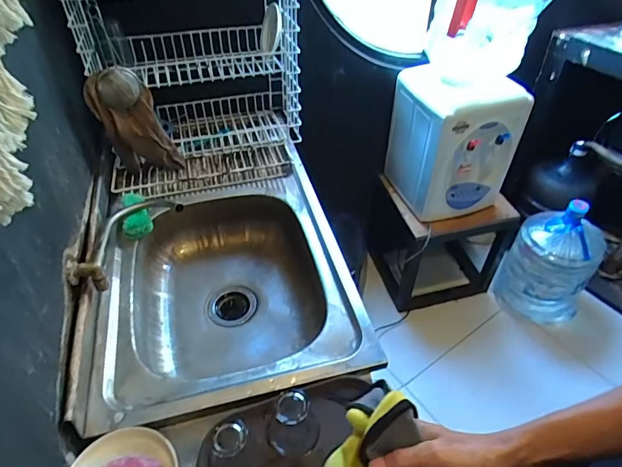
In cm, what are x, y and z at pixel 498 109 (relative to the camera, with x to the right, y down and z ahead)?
(54.6, -36.1, 125.1)

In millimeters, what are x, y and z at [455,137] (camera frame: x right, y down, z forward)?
(429, -283, 1270)

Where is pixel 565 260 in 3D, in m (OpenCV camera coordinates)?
(0.889, 0.095, 1.498)

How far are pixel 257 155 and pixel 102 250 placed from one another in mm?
485

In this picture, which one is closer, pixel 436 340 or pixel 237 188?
pixel 237 188

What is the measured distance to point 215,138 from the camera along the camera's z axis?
3.694 feet

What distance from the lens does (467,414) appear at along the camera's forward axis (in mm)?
1563

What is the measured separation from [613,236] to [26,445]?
2193 mm

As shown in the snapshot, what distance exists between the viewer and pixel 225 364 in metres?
0.883

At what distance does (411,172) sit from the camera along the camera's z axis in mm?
1451

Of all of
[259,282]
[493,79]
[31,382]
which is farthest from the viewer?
[493,79]

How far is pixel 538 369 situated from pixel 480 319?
0.882ft

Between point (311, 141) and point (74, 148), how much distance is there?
0.848 meters

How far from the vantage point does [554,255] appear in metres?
1.513

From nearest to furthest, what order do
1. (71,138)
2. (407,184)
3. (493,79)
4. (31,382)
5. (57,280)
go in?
1. (31,382)
2. (57,280)
3. (71,138)
4. (493,79)
5. (407,184)

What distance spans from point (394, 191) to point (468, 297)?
0.556m

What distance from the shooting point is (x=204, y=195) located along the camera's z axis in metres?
1.063

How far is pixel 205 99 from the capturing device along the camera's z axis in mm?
1229

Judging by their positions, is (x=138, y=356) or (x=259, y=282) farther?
(x=259, y=282)

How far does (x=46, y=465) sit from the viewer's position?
54.8 centimetres

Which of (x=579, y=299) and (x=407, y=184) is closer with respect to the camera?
(x=407, y=184)

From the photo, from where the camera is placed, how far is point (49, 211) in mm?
716

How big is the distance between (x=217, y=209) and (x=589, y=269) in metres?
1.288
